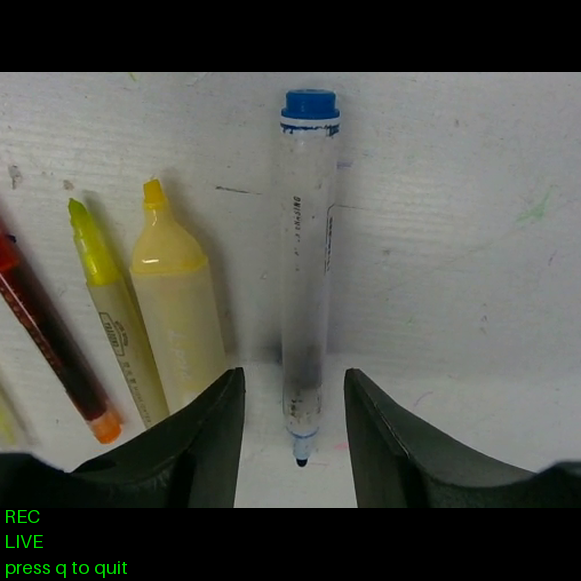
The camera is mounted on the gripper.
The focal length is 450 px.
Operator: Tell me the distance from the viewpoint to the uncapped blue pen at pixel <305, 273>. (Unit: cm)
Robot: roughly 13.1 centimetres
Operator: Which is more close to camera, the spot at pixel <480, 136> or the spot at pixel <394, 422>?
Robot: the spot at pixel <394, 422>
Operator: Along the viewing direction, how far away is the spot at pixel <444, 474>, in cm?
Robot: roughly 6.5 centimetres
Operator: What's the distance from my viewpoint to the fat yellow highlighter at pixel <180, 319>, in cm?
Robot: roughly 13.9 centimetres
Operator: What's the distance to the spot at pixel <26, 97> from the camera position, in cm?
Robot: roughly 12.0 centimetres
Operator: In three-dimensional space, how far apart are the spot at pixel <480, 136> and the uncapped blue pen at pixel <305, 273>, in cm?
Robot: roughly 6.3 centimetres
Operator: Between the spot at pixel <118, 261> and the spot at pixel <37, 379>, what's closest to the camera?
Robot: the spot at pixel <118, 261>
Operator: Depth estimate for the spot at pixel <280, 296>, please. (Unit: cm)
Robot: roughly 15.0 centimetres
